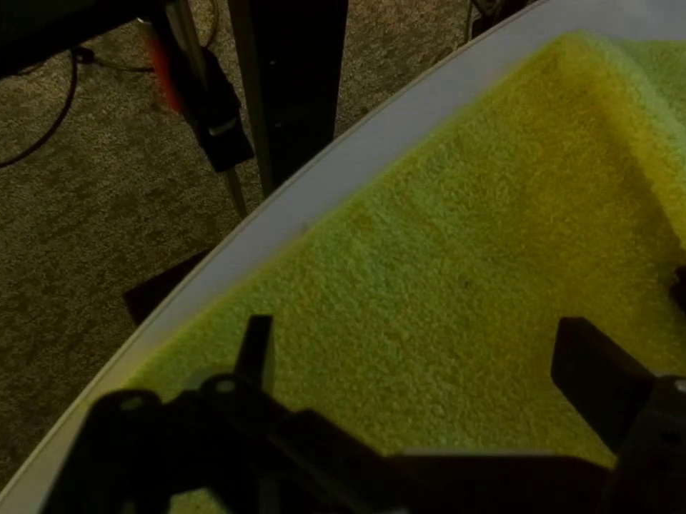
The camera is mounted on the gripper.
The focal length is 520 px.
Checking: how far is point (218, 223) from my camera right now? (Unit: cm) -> About 95.2 centimetres.
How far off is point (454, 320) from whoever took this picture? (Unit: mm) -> Approximately 191 millimetres.
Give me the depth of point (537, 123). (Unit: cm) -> 21.1 centimetres, roughly.
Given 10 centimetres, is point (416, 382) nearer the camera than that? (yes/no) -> no
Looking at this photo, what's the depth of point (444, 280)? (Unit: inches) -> I'd say 7.6 inches.
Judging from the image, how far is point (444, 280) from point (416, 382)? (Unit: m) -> The distance is about 0.038 metres.
